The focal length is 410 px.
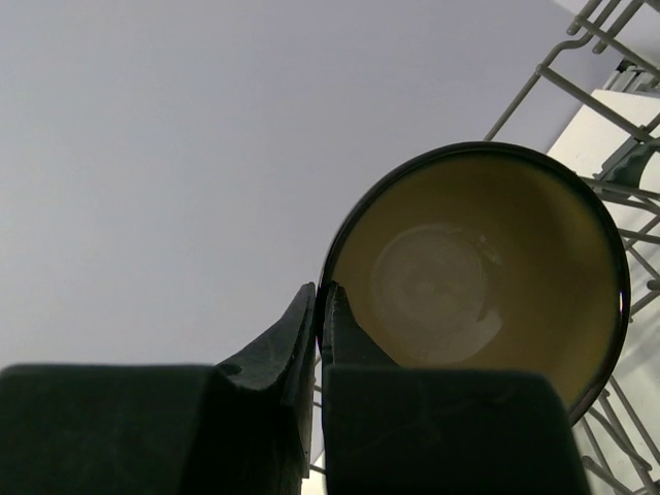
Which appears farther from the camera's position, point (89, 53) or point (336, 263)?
point (89, 53)

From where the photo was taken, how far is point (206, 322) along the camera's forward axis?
1.975 feet

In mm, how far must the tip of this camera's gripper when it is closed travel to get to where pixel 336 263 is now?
13

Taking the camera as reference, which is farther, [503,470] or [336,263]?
[336,263]

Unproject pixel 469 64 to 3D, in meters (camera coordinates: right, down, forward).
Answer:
(0.145, -0.199, 0.443)

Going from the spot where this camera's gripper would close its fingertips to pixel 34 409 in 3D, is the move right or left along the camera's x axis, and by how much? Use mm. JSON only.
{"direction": "left", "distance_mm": 19}

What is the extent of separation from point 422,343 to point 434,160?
77mm

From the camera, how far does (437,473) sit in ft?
0.095

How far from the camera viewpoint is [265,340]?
0.093 metres

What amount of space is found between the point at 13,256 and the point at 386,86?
1.778ft

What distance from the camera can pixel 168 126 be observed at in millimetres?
477

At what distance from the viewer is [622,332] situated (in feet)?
0.519

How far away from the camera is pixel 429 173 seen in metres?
0.150

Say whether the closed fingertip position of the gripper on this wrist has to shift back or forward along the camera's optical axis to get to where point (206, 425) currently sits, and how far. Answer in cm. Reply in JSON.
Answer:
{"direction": "back", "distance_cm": 11.5}

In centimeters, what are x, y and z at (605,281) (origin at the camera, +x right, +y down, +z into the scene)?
(10.7, 1.4, 16.0)

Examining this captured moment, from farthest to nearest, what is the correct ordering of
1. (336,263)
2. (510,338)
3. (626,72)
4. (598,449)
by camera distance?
(626,72) > (598,449) > (510,338) > (336,263)

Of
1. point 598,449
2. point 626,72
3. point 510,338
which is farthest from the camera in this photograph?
point 626,72

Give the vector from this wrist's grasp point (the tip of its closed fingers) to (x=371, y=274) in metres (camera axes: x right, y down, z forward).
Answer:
(0.019, -0.007, 0.015)

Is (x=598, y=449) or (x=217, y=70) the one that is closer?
(x=598, y=449)

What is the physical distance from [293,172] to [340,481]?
0.486 meters

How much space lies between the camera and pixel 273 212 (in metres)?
0.524

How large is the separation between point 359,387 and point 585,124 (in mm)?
498

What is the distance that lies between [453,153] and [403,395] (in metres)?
0.126

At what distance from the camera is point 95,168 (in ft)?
1.629

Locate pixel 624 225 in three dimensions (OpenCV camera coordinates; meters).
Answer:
(0.222, -0.016, 0.311)

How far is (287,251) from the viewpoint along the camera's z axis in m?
0.547
